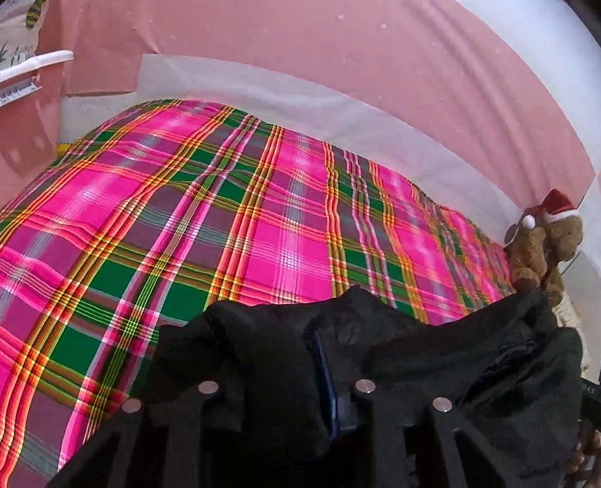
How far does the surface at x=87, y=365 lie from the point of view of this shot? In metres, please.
0.124 metres
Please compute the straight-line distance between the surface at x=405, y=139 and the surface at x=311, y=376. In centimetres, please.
72.6 centimetres
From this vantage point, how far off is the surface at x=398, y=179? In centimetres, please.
68.3 centimetres
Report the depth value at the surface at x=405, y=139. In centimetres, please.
65.2 centimetres
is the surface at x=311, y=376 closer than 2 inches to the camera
No
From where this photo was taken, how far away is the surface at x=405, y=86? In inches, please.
21.9 inches
